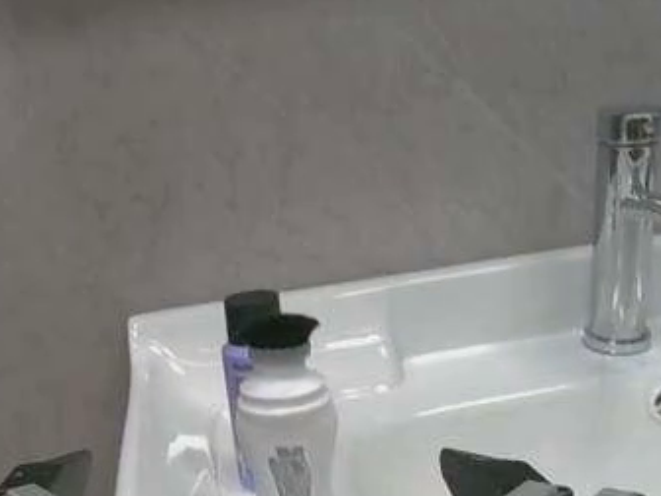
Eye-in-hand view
- How far does the white bottle at (284, 416) lie from the point of view of this shot? Roughly is fine. Reply in plain English.
- 32 cm, roughly.
- What's the camera depth reading for the spot at pixel (602, 367)? Roughly is fine. Reply in plain English.
- Approximately 64 cm.
- Which of the two, the spot at pixel (540, 199) or the spot at pixel (636, 146), is further from the camera? Reply in plain English.
- the spot at pixel (540, 199)
- Determine the distance from the white bottle at (284, 416) to the spot at pixel (540, 199). Roughly is fine. Reply in plain English.
- Somewhere around 45 cm.
- Calculate the distance from the spot at pixel (83, 172) to the spot at pixel (264, 211). Roughly is fine. Reply in plain English.
- My estimate is 15 cm.
- how far away is the spot at pixel (83, 172) from the camera in this shot
Roughly is fine. Reply in plain English.
- The camera is 62 cm from the spot at pixel (83, 172).
- 100 cm — is the spot at pixel (264, 211) closer than that to the camera? Answer yes or no.
- yes
